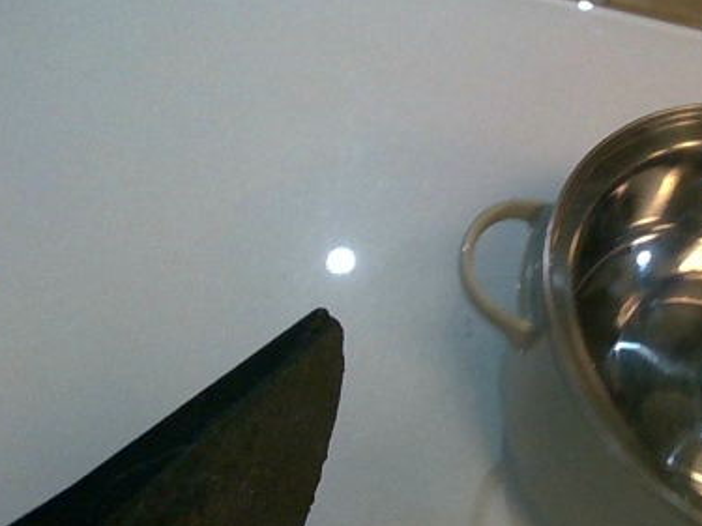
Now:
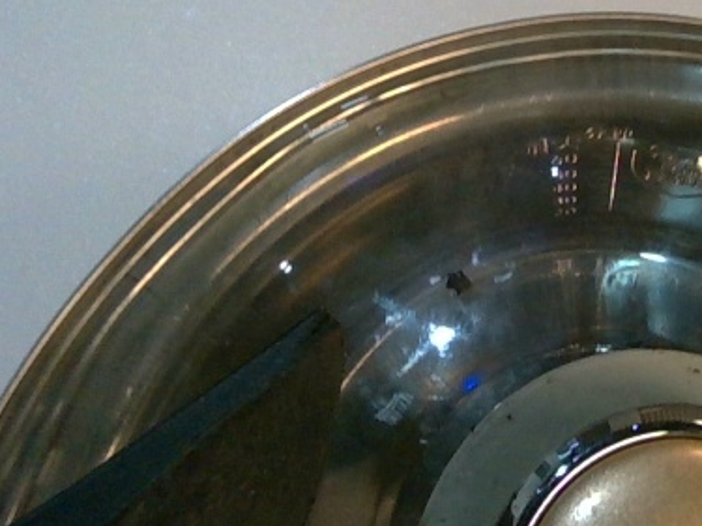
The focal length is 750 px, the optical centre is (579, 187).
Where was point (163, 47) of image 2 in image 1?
[492, 83]
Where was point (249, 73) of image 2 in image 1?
[539, 112]
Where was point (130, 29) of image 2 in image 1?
[475, 67]
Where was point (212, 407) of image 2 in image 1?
on the gripper
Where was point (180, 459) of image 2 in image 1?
on the gripper
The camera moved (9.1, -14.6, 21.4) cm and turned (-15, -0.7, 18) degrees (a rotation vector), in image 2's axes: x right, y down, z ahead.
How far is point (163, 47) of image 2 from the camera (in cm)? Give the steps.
Match in image 1: (492, 83)
Lens distortion: small
With the camera's turn undone = (492, 83) rotated by (15, 0.7, -18) degrees = (434, -92)
Disparity in x = 434 - 163 = 271 px
Pixels from centre = 434 - 579 = -145 px
Depth = (focal length * move right - pixels from centre * move ahead) / disparity = (750 * 9.1 - (-145) * 21.4) / 271 = (6825 - (-3103)) / 271 = 9928 / 271 = 36.6 cm
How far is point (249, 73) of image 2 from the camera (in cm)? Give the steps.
Match in image 1: (539, 112)
Lens distortion: small
With the camera's turn undone = (539, 112) rotated by (15, 0.7, -18) degrees = (491, -77)
Disparity in x = 491 - 249 = 242 px
Pixels from centre = 491 - 579 = -88 px
Depth = (focal length * move right - pixels from centre * move ahead) / disparity = (750 * 9.1 - (-88) * 21.4) / 242 = (6825 - (-1883.2)) / 242 = 8708.2 / 242 = 36.0 cm
